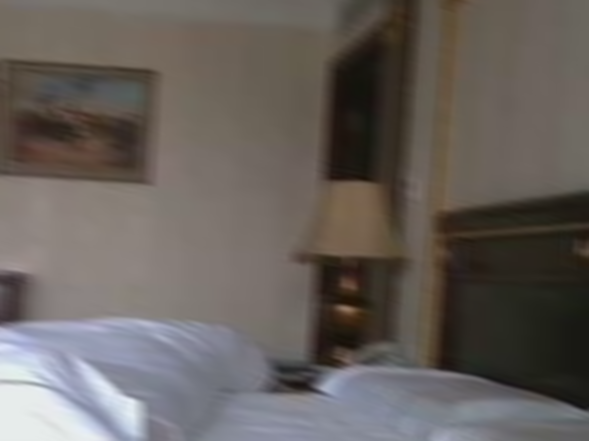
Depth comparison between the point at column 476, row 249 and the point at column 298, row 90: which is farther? The point at column 298, row 90.
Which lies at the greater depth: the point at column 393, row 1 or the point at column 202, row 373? The point at column 393, row 1.
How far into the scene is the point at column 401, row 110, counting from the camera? Around 3.57 m.
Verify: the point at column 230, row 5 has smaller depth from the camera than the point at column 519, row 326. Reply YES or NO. NO.
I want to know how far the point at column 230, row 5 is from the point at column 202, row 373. Around 3.03 m.
